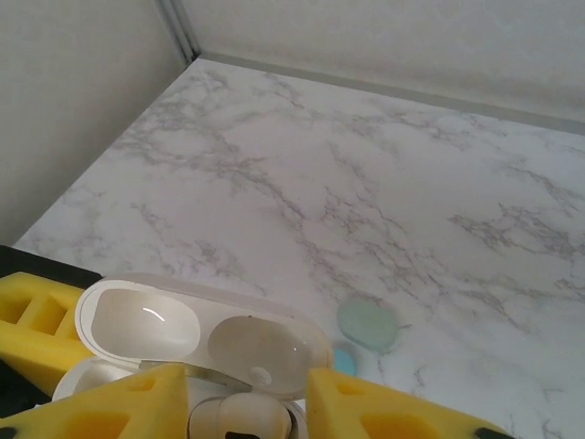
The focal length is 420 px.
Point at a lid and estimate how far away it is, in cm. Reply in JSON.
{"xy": [133, 318], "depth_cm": 9.8}
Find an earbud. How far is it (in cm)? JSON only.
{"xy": [240, 429], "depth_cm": 8.8}
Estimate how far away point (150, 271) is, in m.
0.555
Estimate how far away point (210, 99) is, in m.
0.736
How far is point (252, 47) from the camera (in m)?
0.766
